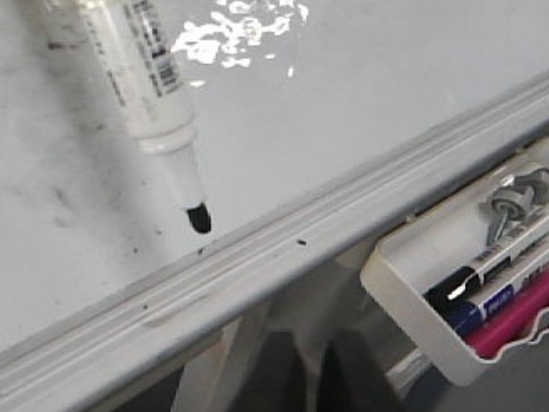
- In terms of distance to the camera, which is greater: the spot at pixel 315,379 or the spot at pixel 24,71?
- The spot at pixel 315,379
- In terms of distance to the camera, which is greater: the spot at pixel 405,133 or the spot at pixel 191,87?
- The spot at pixel 405,133
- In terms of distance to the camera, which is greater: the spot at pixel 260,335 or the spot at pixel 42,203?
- The spot at pixel 260,335
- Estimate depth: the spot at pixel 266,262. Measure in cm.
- About 22.7 cm
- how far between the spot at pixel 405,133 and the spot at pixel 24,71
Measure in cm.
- About 13.2 cm
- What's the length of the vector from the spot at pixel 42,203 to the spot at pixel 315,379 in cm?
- About 17.9 cm
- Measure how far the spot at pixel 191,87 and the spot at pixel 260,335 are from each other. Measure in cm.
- About 9.1 cm
